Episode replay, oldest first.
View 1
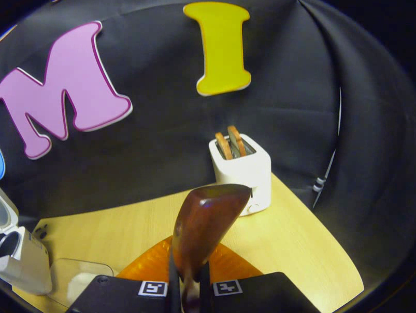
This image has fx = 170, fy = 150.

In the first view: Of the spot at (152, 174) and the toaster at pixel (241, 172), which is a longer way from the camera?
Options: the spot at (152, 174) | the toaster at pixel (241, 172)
the spot at (152, 174)
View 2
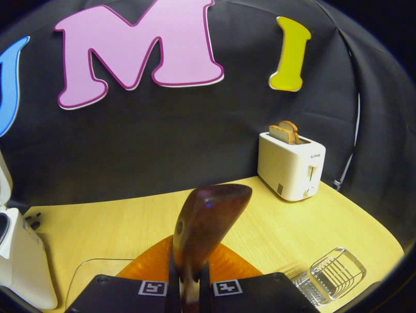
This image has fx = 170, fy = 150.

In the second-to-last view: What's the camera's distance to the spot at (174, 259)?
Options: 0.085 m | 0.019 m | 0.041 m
0.085 m
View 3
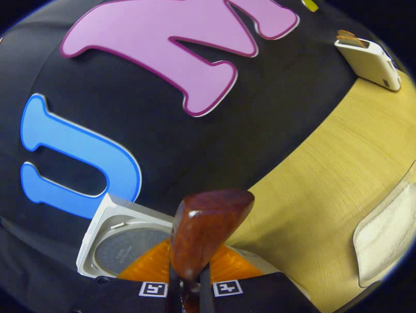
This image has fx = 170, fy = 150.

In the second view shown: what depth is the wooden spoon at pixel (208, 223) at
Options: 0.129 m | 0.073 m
0.073 m
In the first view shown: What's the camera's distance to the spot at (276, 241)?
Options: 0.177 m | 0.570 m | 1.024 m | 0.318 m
0.318 m
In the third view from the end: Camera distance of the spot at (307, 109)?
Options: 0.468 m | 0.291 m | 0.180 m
0.468 m
